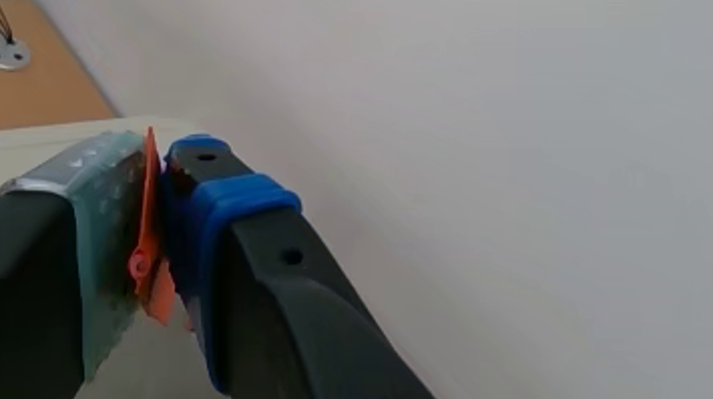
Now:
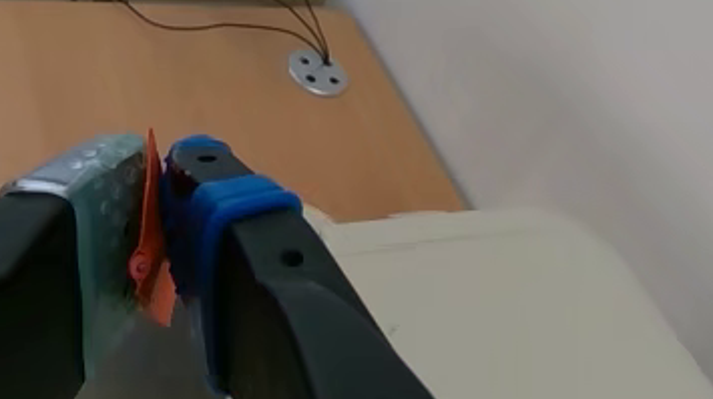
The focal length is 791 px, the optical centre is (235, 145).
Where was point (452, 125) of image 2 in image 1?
[124, 84]
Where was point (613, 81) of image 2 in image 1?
[231, 27]
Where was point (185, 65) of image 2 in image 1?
out of view
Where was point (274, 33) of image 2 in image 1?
out of view
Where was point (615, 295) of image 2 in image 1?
hidden
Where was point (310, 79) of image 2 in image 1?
out of view
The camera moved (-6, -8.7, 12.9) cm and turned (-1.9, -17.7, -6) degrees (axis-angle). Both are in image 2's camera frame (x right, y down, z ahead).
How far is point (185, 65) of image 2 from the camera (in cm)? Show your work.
Match in image 1: out of view, so can't triangulate
Depth ≈ 86.1 cm
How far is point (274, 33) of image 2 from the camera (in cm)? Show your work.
Match in image 1: out of view, so can't triangulate
Depth ≈ 94.9 cm
